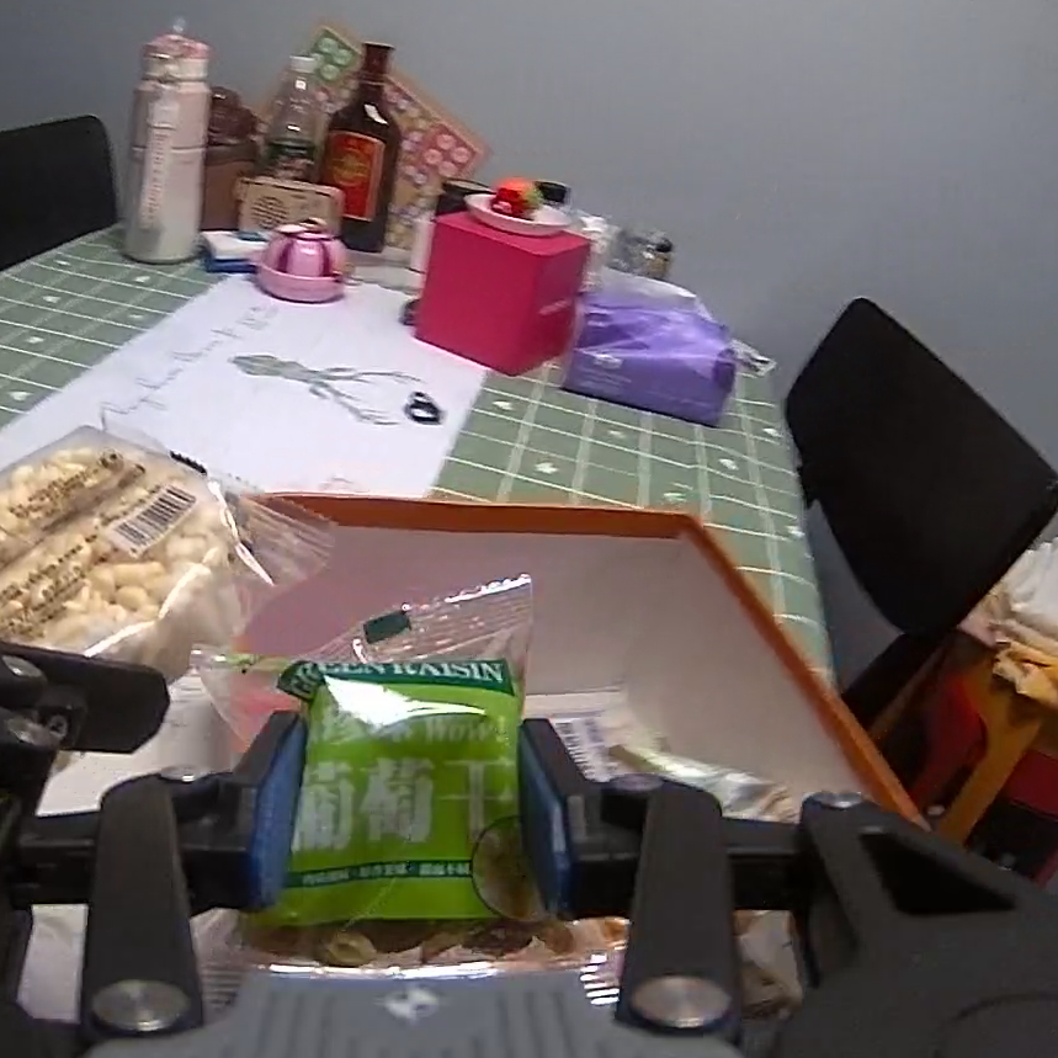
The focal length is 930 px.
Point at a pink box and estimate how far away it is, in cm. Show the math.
Pixel: (499, 297)
Opposite edges: (486, 364), (511, 234)
Span in the image = √((511 - 486)² + (364 - 234)²) = 132 px
Physical span ≈ 12.1 cm
Depth = focal length · physical span / span in the image = 930 · 12.1 / 132 = 85.2 cm
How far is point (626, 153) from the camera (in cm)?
100.0
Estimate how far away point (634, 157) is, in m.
0.999
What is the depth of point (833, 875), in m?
0.074
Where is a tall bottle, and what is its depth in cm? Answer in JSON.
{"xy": [362, 141], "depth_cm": 103.2}
